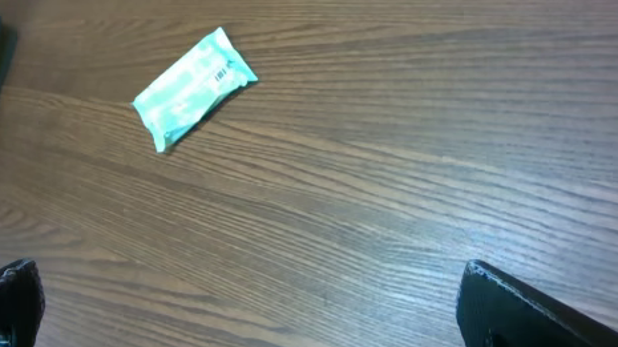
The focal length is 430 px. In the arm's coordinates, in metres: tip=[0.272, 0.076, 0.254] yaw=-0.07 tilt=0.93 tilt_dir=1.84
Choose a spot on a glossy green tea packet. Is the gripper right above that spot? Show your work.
Glossy green tea packet: at (211, 72)
Spot straight below the gripper: (397, 311)
Gap right in the image ≈ -0.158 m
Gap up in the image ≈ 0.234 m
Image right, in the arm's axes = (cos(yaw), sin(yaw)) = (cos(-0.07), sin(-0.07)) = (0.998, -0.070)
Image up, in the arm's axes = (-sin(yaw), cos(yaw)) = (0.070, 0.998)
Move = gap right × image right + gap up × image up = -0.158 × (0.998, -0.070) + 0.234 × (0.070, 0.998) = (-0.141, 0.245) m
Goal = tip + move = (0.272, 0.076) + (-0.141, 0.245) = (0.131, 0.321) m
Length of the move = √((-0.141)² + 0.245²) = 0.283 m
Lined up (within 0.02 m)? 0.283 ≥ 0.02, so no
